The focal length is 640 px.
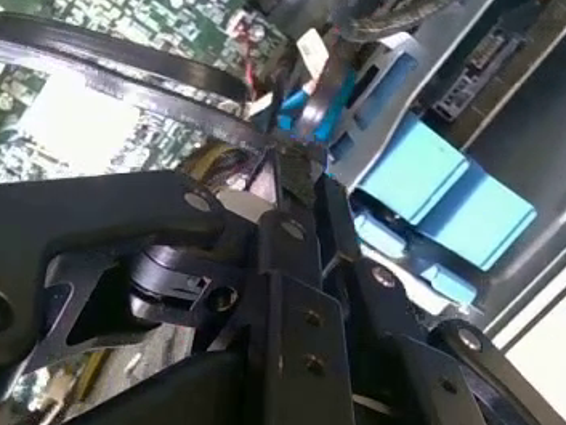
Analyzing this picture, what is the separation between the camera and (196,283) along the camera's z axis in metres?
0.105

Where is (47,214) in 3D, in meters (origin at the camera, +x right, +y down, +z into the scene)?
(-0.032, 0.000, 0.086)

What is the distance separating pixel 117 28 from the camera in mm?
297

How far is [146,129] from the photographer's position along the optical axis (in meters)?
0.318

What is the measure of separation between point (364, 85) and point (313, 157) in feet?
0.306

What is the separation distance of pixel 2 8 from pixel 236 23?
0.353 feet

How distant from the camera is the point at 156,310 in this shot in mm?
103

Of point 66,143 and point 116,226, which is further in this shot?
point 66,143

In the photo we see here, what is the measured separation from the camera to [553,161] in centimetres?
23.3

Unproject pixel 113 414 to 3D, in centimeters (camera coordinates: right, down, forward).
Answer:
(-1.9, 2.3, 7.0)

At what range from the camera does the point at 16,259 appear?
0.076 metres

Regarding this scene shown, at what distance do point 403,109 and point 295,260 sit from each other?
0.098m

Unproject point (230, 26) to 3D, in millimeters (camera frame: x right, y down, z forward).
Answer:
(-25, -88, 301)

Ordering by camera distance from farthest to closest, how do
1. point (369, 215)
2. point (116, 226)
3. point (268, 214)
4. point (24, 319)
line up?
point (369, 215), point (268, 214), point (116, 226), point (24, 319)

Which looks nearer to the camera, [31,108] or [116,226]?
[116,226]

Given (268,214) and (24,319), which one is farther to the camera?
(268,214)

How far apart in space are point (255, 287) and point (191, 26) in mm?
228

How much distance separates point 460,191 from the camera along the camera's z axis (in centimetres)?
20.2

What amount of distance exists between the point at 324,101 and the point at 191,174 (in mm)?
74

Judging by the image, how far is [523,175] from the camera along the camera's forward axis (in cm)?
24.3

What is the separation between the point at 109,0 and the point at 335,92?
138 mm

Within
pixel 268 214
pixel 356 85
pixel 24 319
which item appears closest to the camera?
pixel 24 319

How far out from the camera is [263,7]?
30.2 cm
